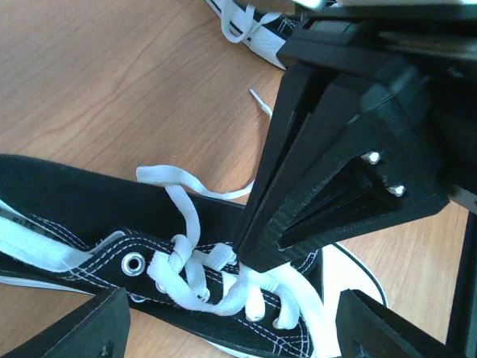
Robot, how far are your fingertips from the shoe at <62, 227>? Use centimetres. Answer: Roughly 10.3 centimetres
